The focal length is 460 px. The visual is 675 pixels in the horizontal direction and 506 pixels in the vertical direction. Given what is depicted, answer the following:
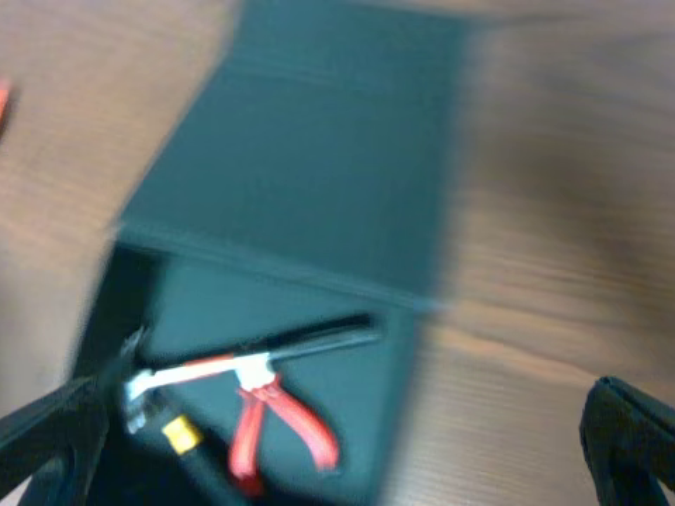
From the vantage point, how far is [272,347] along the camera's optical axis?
1.108ft

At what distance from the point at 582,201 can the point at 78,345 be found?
36.2 centimetres

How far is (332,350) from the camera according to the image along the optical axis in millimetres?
337

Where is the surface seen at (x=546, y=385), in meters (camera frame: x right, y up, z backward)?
(0.149, -0.095, -0.331)

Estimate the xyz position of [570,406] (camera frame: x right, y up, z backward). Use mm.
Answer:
(165, -109, -328)

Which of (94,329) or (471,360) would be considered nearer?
(94,329)

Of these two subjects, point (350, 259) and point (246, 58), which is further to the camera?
point (246, 58)

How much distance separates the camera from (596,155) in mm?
350

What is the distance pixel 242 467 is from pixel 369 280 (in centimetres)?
17.0

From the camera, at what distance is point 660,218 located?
1.123 feet

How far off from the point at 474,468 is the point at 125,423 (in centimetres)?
25.7

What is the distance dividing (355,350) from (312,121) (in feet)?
0.59

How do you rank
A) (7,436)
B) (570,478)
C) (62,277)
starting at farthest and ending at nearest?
(62,277) → (570,478) → (7,436)

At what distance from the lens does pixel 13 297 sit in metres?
0.35

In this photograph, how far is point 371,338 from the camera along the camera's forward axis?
0.34 metres

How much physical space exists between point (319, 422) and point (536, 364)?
16.1 centimetres

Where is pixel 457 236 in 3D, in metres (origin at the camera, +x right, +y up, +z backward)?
(0.090, 0.012, -0.346)

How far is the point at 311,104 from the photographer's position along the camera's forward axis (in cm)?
36.2

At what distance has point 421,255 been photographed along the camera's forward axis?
293mm

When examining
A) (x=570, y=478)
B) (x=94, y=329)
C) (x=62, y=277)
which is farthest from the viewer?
(x=62, y=277)

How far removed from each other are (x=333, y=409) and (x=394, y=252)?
0.416ft

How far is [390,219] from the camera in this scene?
31.7 cm
